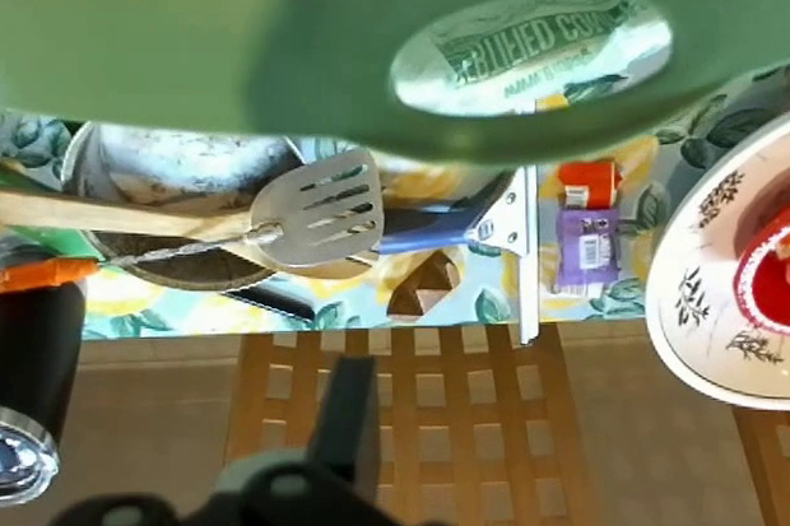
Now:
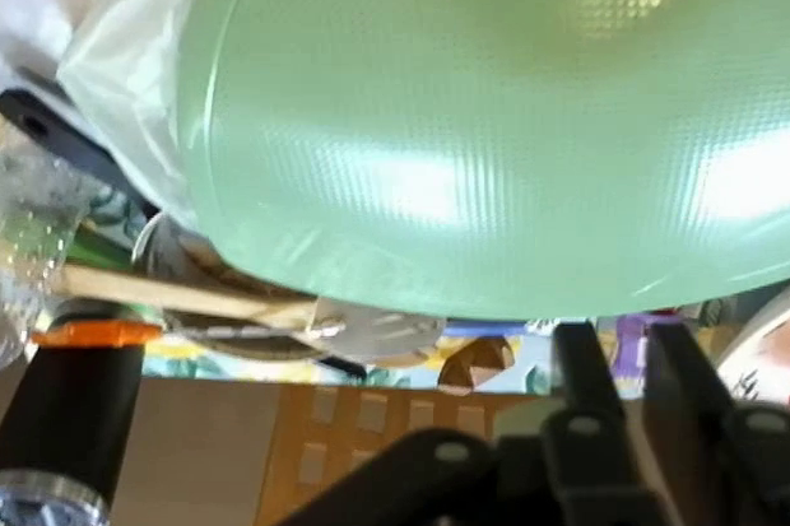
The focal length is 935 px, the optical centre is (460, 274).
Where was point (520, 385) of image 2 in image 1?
[471, 314]
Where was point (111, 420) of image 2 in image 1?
[55, 364]
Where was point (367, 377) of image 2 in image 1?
[317, 319]
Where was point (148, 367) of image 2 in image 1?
[91, 327]
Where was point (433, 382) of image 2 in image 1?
[384, 317]
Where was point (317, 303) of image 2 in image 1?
[252, 211]
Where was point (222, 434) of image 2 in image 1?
[186, 472]
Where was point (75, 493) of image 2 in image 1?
[22, 424]
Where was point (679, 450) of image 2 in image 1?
on the gripper
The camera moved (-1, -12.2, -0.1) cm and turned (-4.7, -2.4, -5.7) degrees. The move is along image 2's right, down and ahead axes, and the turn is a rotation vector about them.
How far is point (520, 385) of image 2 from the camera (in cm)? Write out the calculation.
Same point in image 1: (471, 314)
Lens distortion: small
Without the rotation = (471, 314) rotated by (4.7, 2.4, 5.7) degrees = (510, 240)
Disparity in y = 240 - 385 = -145 px
Pixels from centre = 240 - 274 = -34 px
Depth = (focal length * move down - pixels from centre * move ahead) / disparity = (935 * (-12.2) - (-34) * (-0.1)) / (-145) = (-11407 - 3.4) / (-145) = -11410.4 / (-145) = 78.7 cm
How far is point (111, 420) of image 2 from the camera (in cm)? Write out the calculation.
Same point in image 1: (55, 364)
Lens distortion: small
Without the rotation = (55, 364) rotated by (4.7, 2.4, 5.7) degrees = (99, 248)
Disparity in y = 248 - 420 = -172 px
Pixels from centre = 248 - 274 = -26 px
Depth = (focal length * move down - pixels from centre * move ahead) / disparity = (935 * (-12.2) - (-26) * (-0.1)) / (-172) = (-11407 - 2.6) / (-172) = -11409.6 / (-172) = 66.3 cm
